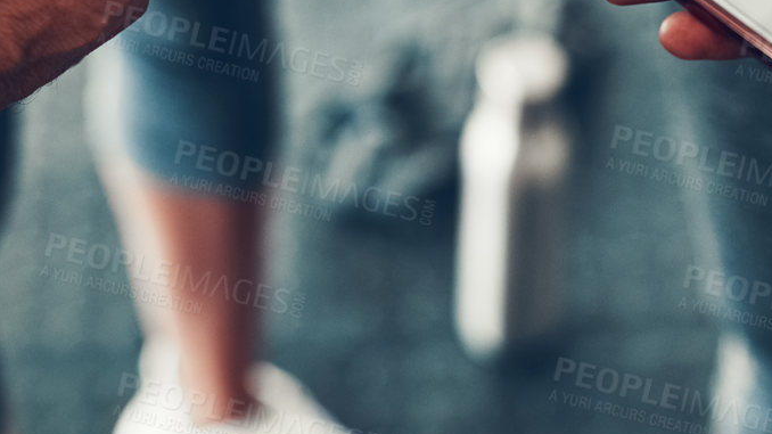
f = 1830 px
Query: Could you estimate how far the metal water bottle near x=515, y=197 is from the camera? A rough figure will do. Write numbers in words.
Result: nine hundred eighty-eight millimetres
